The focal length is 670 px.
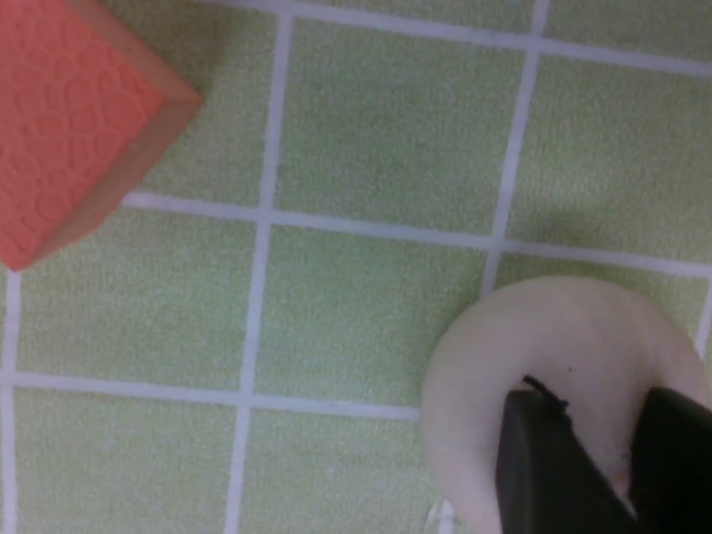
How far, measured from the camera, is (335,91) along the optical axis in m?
0.134

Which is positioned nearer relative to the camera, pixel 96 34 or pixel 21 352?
pixel 96 34

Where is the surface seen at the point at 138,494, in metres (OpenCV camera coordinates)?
(-0.049, 0.051, 0.148)

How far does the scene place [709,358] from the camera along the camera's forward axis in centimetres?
15.2

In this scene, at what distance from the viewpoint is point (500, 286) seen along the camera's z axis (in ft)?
0.475

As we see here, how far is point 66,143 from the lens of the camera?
0.096 metres

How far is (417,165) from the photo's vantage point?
138mm

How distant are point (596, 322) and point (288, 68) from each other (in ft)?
0.246

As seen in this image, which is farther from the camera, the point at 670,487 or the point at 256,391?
the point at 256,391

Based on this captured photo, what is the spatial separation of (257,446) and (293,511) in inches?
0.71

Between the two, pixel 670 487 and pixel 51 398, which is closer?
pixel 670 487

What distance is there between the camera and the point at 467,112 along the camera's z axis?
137 mm

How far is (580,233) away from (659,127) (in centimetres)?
2.6

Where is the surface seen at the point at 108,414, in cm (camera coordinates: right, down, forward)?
(-5.4, 3.2, 14.3)

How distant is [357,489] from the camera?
152 millimetres

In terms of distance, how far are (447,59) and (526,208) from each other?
0.035 metres

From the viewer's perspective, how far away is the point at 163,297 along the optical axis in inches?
5.48

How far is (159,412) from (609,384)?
91mm

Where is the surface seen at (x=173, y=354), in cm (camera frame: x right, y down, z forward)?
(-3.9, 1.9, 14.2)

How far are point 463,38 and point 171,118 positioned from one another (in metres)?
0.060

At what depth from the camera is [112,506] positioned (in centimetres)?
14.8
